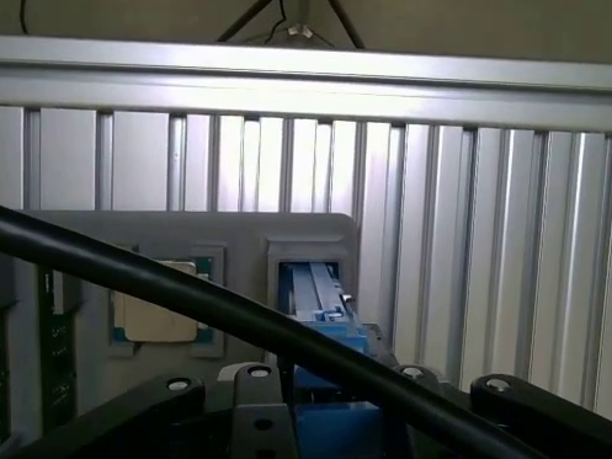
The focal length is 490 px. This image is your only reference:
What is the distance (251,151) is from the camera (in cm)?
26.1

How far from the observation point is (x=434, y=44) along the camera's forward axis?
113.7 centimetres

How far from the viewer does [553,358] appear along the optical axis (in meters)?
0.28

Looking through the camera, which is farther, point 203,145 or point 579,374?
point 579,374

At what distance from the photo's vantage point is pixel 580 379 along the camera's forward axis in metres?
0.28

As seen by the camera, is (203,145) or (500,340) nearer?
(203,145)

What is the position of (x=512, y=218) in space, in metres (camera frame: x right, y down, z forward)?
(0.115, -0.006, 0.274)

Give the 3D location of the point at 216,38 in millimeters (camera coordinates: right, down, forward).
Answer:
(-206, -438, 1089)

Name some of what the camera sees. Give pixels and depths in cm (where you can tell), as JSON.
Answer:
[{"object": "blue carrier", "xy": [340, 426], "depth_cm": 10.7}, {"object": "thick black cable", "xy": [78, 254]}]

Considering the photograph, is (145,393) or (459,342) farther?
(459,342)

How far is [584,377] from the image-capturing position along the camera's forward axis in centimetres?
28.5

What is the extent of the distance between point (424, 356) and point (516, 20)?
1.13 m

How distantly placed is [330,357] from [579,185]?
0.810 ft

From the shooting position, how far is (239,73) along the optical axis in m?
0.26

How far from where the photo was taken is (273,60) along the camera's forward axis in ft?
0.84

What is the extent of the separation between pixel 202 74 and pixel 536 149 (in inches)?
7.47

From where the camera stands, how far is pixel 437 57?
262mm
